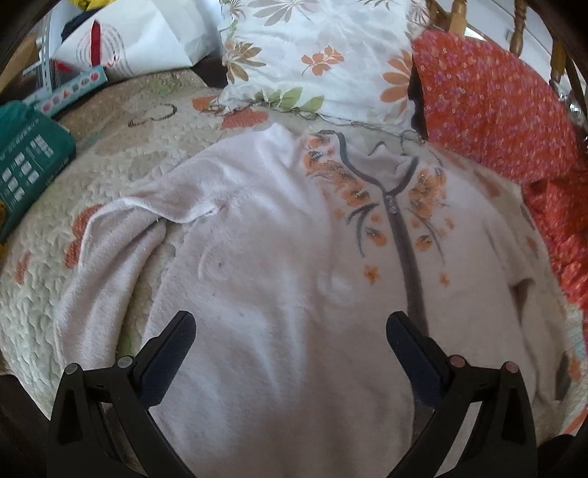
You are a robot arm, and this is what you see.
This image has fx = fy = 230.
<question>In terms of distance from the camera, by what margin does the quilted bedspread at (121, 154) exceed the surface at (201, 203)?</question>
<answer>4.1 centimetres.</answer>
<question>In terms of distance from the camera, by what margin does the floral pillow at (312, 55) exceed the surface at (275, 394)?</question>
<answer>19.5 centimetres.</answer>
<question>In terms of distance from the camera, by what margin does the surface at (427, 206) exceed the surface at (473, 308)?</question>
<answer>8.6 centimetres.</answer>
<question>Less than 40 centimetres from the camera: is that where the surface at (325, 238) is? Write 1 for yes and 0 for no.</question>
<answer>1</answer>
<question>How far away from the viewer does the surface at (313, 276) sit?</question>
<answer>19.3 centimetres.</answer>
<question>How far does the surface at (102, 230) lie from the point of view of this shot?</question>
<answer>15.3 centimetres.</answer>
